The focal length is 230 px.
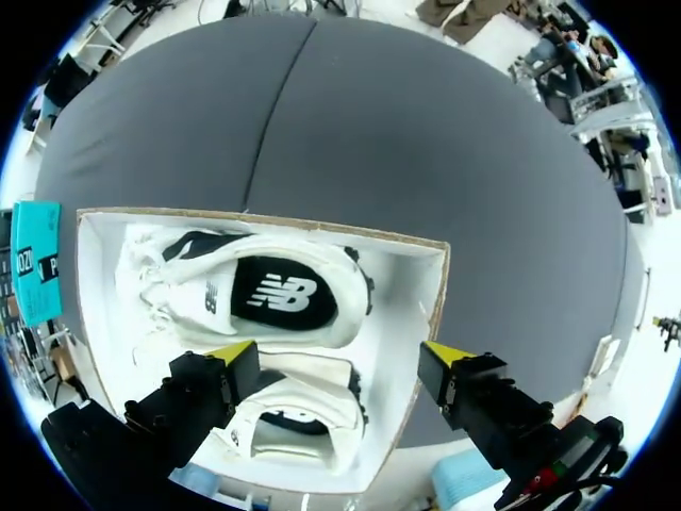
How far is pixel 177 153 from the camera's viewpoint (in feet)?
0.679

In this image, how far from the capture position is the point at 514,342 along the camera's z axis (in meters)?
0.261

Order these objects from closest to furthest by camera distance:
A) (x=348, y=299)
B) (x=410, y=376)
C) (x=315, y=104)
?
1. (x=348, y=299)
2. (x=410, y=376)
3. (x=315, y=104)

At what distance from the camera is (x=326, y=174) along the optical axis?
0.223m

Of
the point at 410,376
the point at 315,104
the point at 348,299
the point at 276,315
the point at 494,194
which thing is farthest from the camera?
the point at 494,194

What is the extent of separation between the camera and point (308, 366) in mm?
210

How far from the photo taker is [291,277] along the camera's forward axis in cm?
18.6

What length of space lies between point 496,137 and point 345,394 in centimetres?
37.9

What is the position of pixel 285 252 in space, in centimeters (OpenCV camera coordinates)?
(-3.5, -0.5, 14.1)

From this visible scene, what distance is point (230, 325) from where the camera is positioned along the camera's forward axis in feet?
0.465

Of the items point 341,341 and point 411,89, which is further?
point 411,89

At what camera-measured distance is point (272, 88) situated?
20.9cm

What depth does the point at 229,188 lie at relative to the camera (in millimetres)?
218

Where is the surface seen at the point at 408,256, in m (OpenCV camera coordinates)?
(0.057, -0.004, 0.187)

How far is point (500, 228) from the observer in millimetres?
242

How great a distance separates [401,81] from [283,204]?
0.225 m

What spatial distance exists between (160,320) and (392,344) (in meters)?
0.204

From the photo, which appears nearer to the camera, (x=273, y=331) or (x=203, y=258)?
(x=203, y=258)

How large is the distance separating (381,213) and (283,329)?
15.0cm

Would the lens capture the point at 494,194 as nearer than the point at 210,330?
No

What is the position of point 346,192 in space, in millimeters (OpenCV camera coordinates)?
(5, -72, 226)

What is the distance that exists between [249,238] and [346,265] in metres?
0.068

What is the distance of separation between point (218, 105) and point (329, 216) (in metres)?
0.212
